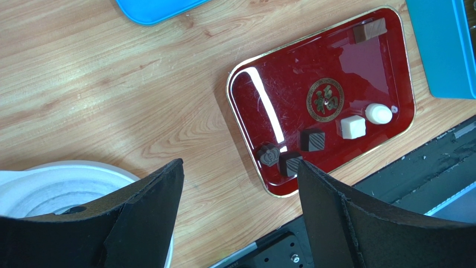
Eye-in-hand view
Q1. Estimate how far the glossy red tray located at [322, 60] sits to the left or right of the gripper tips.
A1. Right: 9.9 cm.

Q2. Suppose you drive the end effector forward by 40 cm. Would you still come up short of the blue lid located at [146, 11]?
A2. No.

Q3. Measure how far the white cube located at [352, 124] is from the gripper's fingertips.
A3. 21.4 cm.

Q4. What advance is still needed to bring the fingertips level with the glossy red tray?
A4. 17.9 cm.

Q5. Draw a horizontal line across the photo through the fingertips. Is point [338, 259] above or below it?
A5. Below.

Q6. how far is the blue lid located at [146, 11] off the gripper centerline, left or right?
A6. Left: 9.2 cm.

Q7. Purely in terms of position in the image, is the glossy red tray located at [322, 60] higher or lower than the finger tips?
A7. Higher.

